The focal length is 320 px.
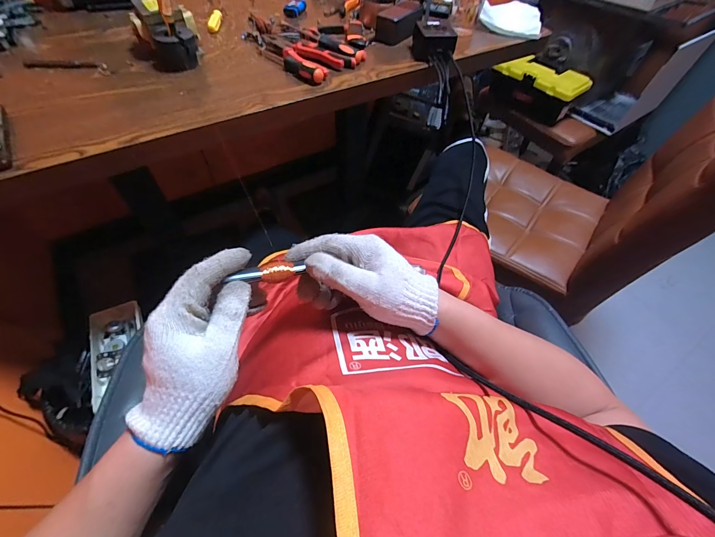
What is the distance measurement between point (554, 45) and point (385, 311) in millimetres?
1219

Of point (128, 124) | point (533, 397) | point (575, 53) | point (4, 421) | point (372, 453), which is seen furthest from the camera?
point (575, 53)

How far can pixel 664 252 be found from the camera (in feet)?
1.737

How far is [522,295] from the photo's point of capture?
0.588 m

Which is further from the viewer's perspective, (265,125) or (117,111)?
(265,125)

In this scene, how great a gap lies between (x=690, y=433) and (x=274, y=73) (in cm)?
169.6

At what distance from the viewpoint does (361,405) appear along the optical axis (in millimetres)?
195

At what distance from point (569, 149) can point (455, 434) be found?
118.5cm

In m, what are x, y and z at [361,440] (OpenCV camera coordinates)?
(0.002, 0.095, 0.179)

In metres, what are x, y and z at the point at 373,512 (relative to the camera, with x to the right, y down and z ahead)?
(0.008, 0.118, 0.157)

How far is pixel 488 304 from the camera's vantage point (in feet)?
1.670

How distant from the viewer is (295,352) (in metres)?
0.328

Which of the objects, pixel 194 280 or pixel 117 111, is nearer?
pixel 194 280

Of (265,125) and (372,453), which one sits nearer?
(372,453)

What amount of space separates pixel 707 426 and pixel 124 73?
1.840 m

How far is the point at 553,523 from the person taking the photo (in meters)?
0.176

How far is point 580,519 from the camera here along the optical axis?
6.96 inches

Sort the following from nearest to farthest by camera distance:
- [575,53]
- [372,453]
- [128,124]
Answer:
[372,453]
[128,124]
[575,53]

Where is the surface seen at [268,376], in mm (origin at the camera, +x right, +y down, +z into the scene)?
(-84, 102, 308)

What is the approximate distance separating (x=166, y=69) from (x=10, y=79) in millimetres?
237

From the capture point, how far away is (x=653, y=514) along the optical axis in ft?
0.597

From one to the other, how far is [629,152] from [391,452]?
1.753m

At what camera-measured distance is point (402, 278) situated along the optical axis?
1.015 ft
